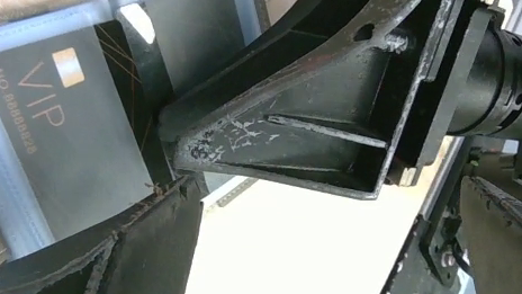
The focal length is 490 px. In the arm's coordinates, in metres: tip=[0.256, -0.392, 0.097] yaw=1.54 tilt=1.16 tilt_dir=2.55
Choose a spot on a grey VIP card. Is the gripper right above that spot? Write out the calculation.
Grey VIP card: pixel (48, 81)
Going straight down, the gripper lands at: (172, 174)
Gap right in the picture ≈ -0.057 m
Gap up in the picture ≈ 0.033 m
Picture right, in the arm's axes = (cos(yaw), sin(yaw)) = (cos(1.54), sin(1.54)) = (0.031, 1.000)
Picture up, in the arm's axes = (-sin(yaw), cos(yaw)) = (-1.000, 0.031)
Move = gap right * picture right + gap up * picture up = -0.057 * (0.031, 1.000) + 0.033 * (-1.000, 0.031) = (-0.035, -0.056) m
New position = tip + move = (0.256, -0.392) + (-0.035, -0.056) = (0.221, -0.448) m
Length of the move = sqrt((-0.035)^2 + (-0.056)^2) = 0.066 m
Lined up (within 0.02 m)? 0.066 >= 0.02, so no
